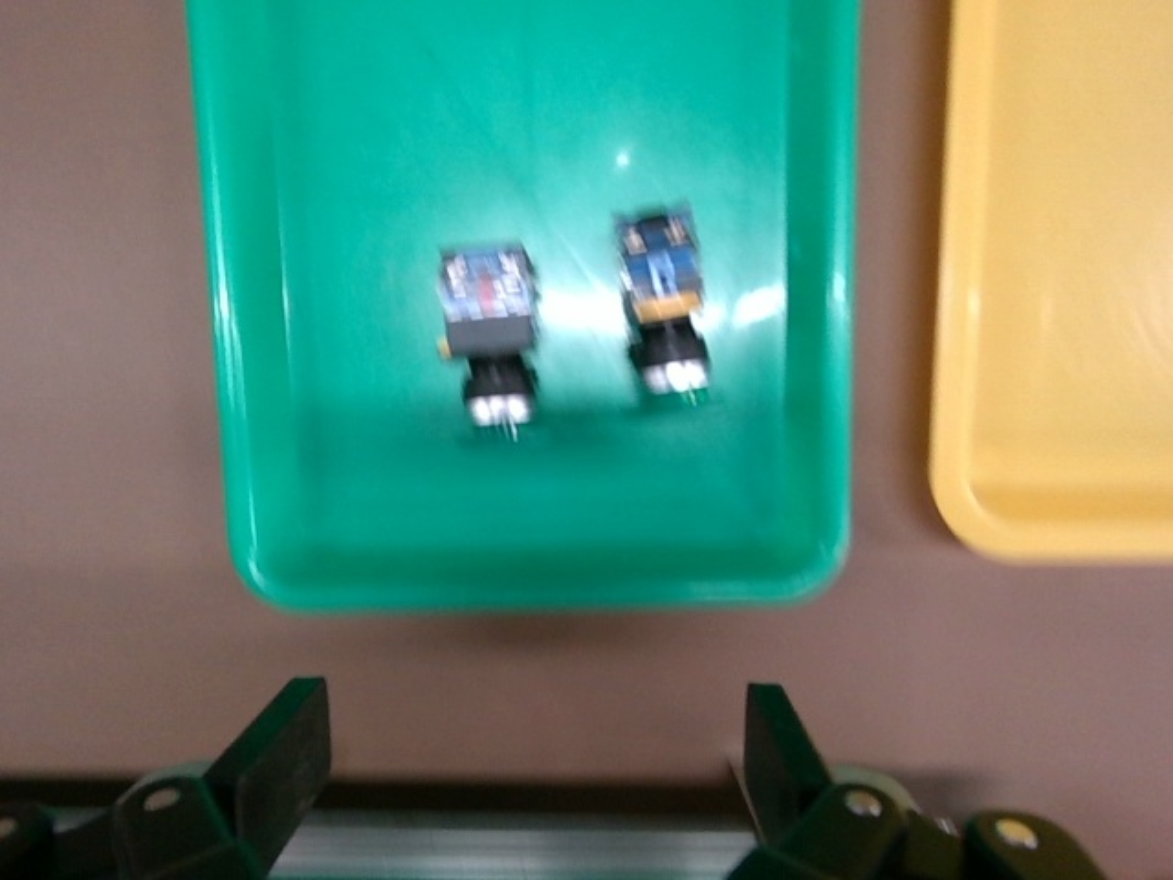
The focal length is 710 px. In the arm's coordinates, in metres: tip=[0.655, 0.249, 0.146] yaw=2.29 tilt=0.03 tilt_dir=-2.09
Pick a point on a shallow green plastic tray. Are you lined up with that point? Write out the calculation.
Shallow green plastic tray: pixel (380, 132)
Where the gripper would land: (566, 556)
Error right in the image ~ -0.075 m
Error up in the image ~ 0.177 m
Image right, in the arm's axes = (cos(yaw), sin(yaw)) = (cos(2.29), sin(2.29)) = (-0.659, 0.752)
Image up, in the arm's axes = (-sin(yaw), cos(yaw)) = (-0.752, -0.659)
Move = error right * image right + error up * image up = -0.075 * (-0.659, 0.752) + 0.177 * (-0.752, -0.659) = (-0.084, -0.173) m
Target = tip + move = (0.655, 0.249) + (-0.084, -0.173) = (0.571, 0.076) m
Length of the move = sqrt((-0.084)**2 + (-0.173)**2) = 0.192 m
Lined up (within 0.02 m)? 0.192 >= 0.02, so no
